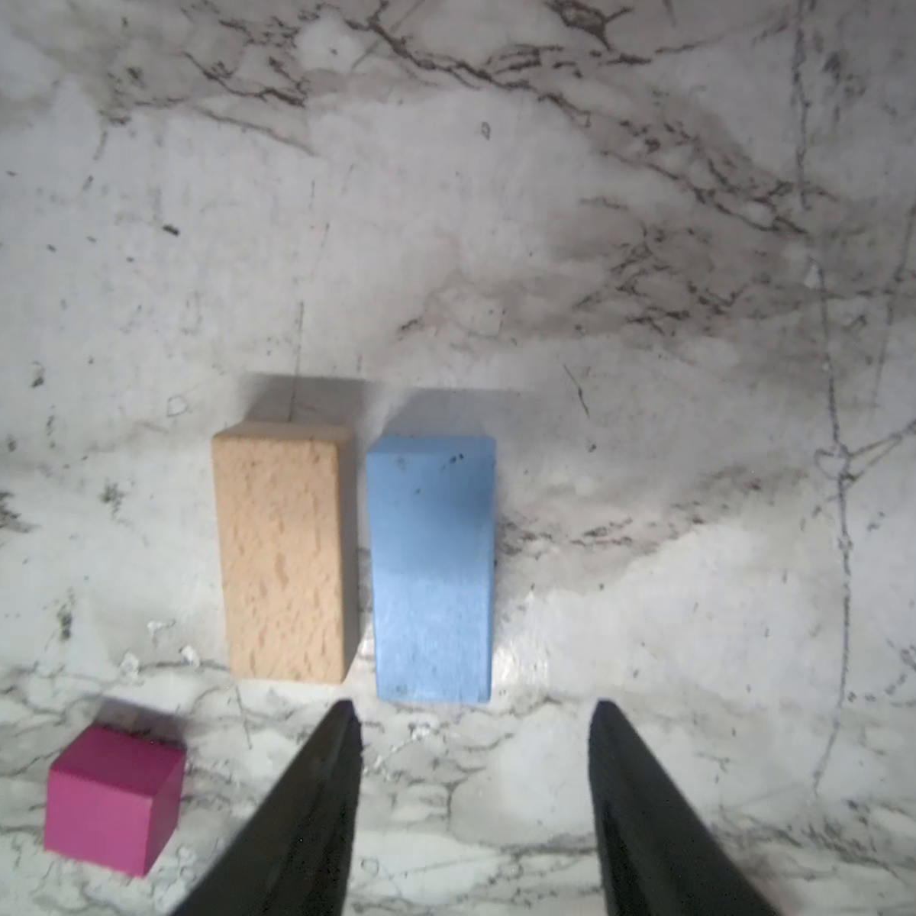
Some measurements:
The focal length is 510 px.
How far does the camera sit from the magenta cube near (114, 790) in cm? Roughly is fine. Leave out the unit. 14
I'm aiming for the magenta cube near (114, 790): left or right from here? left
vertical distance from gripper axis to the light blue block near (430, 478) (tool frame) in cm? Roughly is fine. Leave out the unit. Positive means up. 3
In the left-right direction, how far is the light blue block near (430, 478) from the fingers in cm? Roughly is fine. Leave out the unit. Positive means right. -1
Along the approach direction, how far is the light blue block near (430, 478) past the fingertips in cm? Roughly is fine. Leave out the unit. 4
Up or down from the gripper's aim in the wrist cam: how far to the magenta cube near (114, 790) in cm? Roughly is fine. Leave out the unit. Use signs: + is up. -5
